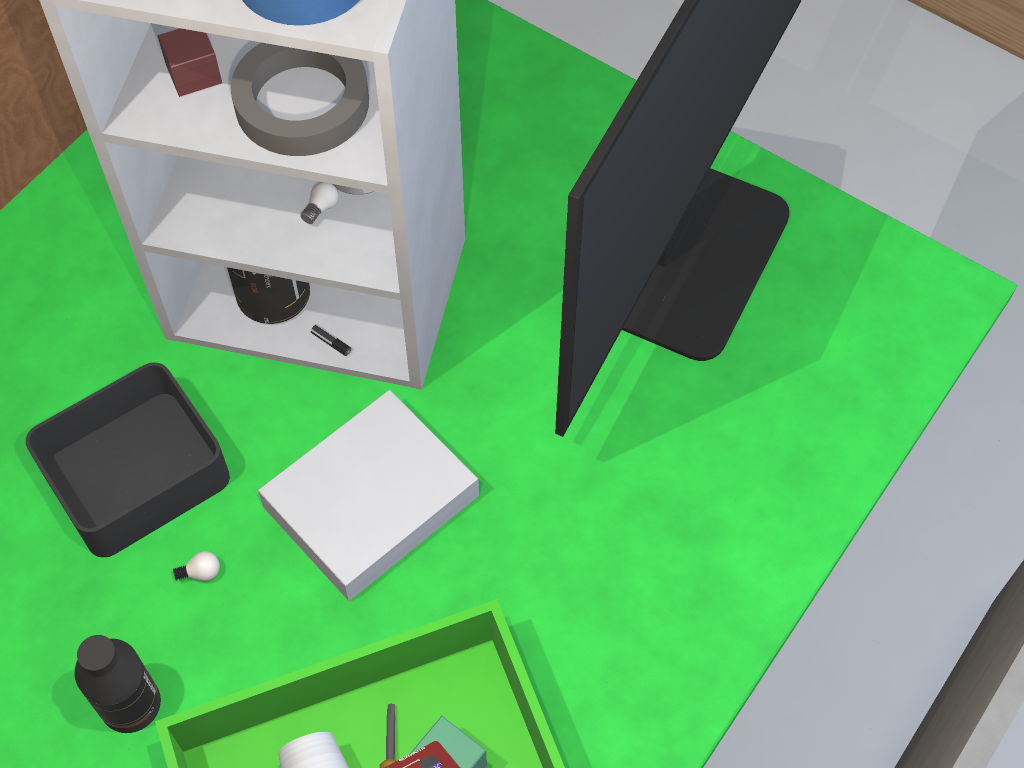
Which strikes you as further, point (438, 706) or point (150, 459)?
point (150, 459)

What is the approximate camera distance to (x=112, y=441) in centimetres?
148.7

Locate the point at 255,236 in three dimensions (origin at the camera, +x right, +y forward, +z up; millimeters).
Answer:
(-231, 1402, 133)

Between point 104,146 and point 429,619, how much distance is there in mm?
498

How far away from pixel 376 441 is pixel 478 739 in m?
0.290

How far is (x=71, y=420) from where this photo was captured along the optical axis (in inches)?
57.29

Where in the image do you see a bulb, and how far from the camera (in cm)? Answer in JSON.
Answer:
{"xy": [199, 567], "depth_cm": 139.9}

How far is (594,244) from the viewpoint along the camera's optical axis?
118.1cm

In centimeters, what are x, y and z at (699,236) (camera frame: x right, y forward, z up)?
(19.2, 159.6, 15.1)

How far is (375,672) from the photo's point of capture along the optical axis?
1.350m

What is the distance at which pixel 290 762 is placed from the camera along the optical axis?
128.0 cm

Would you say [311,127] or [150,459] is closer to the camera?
[311,127]

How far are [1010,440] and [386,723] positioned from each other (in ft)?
4.007

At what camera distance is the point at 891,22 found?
2.612 metres

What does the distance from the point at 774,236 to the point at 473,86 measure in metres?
0.373

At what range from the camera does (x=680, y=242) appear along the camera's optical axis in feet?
5.223

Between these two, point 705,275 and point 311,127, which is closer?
point 311,127

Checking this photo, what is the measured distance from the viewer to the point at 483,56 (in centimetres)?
172.6
